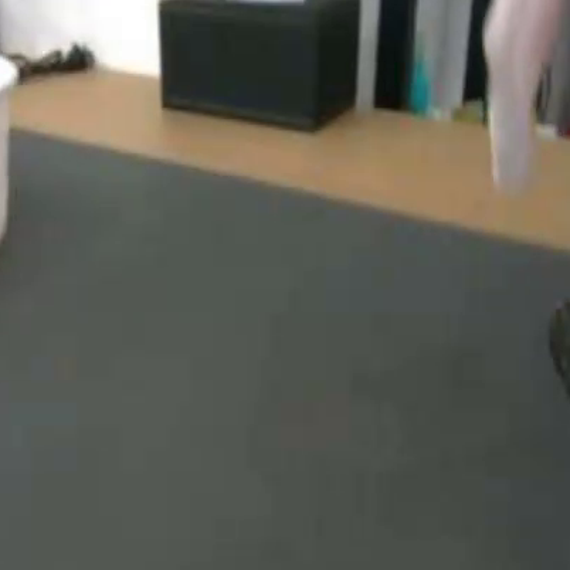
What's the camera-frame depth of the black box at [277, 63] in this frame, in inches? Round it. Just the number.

29

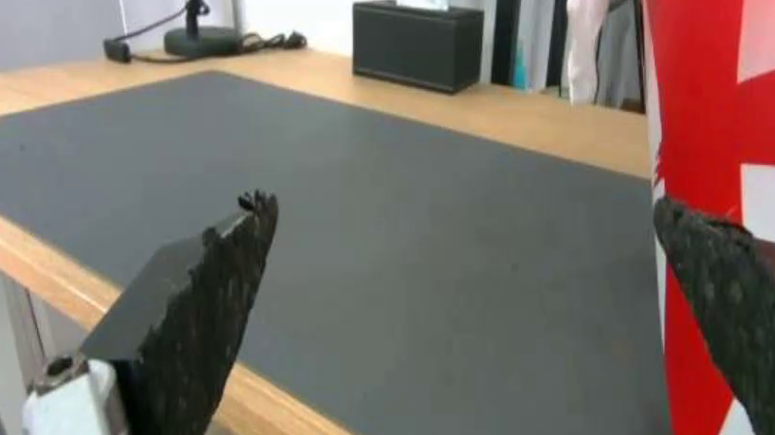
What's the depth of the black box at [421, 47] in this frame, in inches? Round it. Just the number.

30

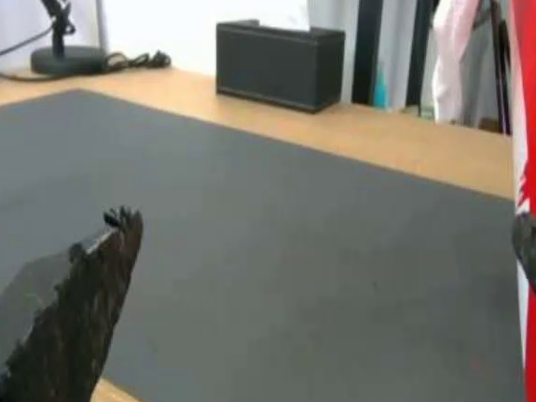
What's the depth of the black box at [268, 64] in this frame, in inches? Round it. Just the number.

30

